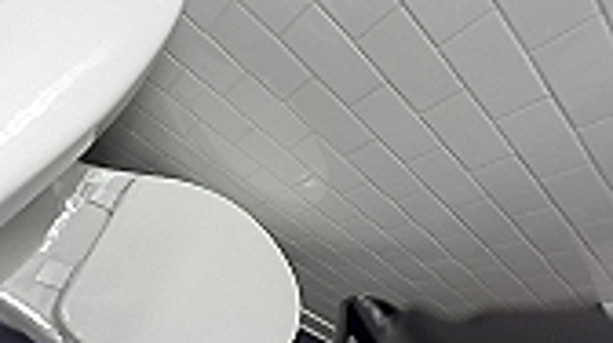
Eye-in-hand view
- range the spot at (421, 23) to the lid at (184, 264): 21.3 in
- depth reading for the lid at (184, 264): 23.6 in
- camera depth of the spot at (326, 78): 19.4 in
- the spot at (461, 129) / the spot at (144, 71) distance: 17.5 in
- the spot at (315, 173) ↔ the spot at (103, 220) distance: 14.7 in
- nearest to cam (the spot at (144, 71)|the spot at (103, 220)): The spot at (144, 71)
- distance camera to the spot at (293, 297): 28.7 in
